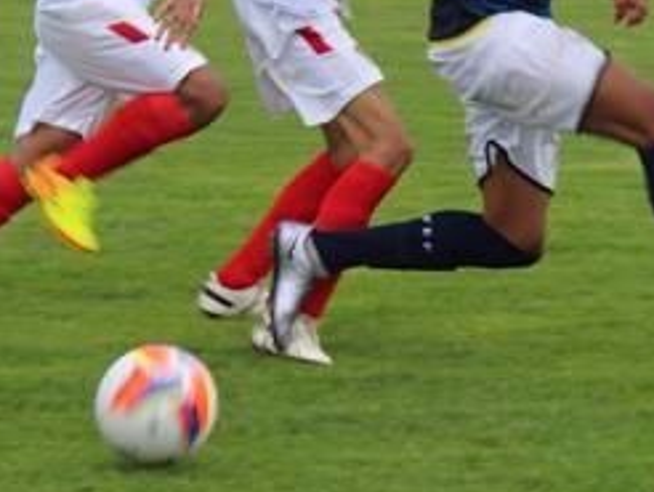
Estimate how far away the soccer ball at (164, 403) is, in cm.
564.8
